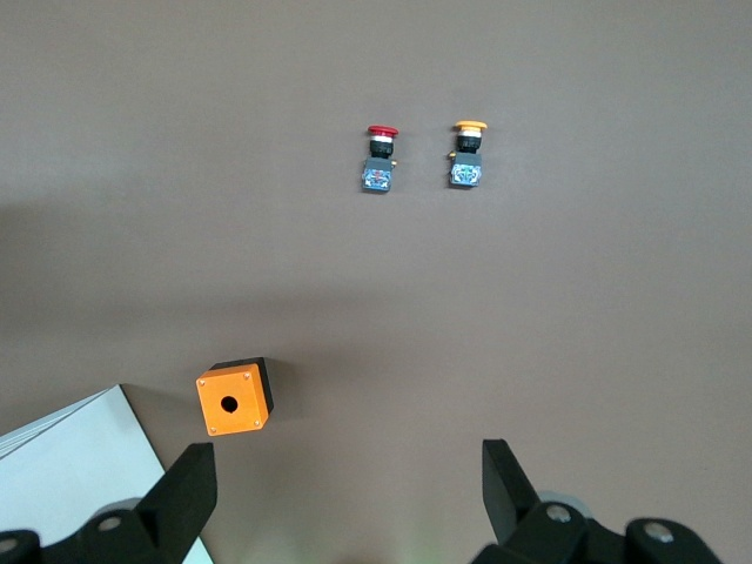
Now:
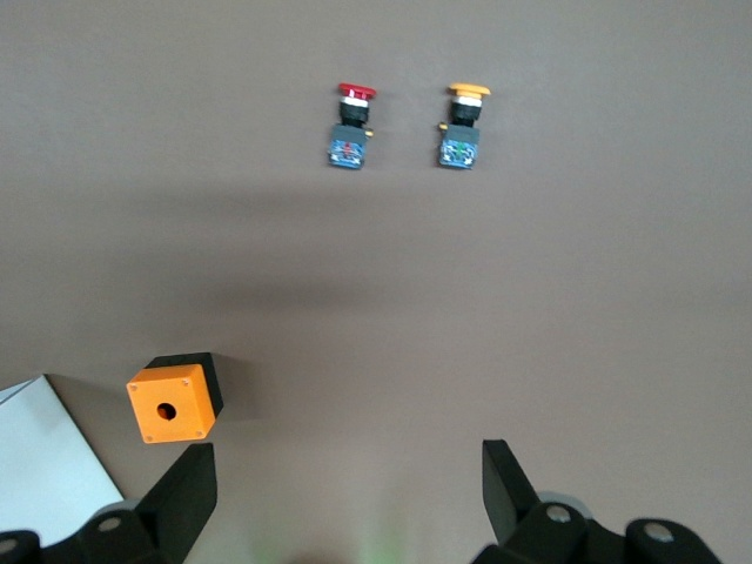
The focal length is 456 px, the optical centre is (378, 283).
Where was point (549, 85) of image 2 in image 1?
[533, 119]
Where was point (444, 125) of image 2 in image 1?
[453, 153]
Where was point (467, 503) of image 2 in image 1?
hidden
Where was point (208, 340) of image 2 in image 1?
[261, 346]
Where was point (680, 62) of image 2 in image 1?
[634, 97]
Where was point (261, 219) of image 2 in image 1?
[307, 238]
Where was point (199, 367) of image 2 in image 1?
[255, 366]
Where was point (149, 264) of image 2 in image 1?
[214, 281]
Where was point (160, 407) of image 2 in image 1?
[224, 400]
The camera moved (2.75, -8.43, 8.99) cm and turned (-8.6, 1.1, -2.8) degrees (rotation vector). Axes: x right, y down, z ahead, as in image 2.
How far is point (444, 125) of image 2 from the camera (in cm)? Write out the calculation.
Same point in image 1: (453, 153)
Lens distortion: small
With the camera's turn undone = (453, 153) rotated by (8.6, -1.1, 2.8) degrees = (456, 80)
Parallax in y = 80 − 125 = -45 px
Pixels from centre = 80 − 283 = -203 px
Depth = (focal length × move down − pixels from centre × move ahead) ÷ parallax = (456 × (-8.43) − (-203) × 8.99) ÷ (-45) = (-3844.08 − (-1824.97)) ÷ (-45) = -2019.11 ÷ (-45) = 44.9 cm
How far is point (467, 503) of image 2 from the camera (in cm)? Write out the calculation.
Same point in image 1: hidden, so can't triangulate
Estimated depth ≈ 60.6 cm
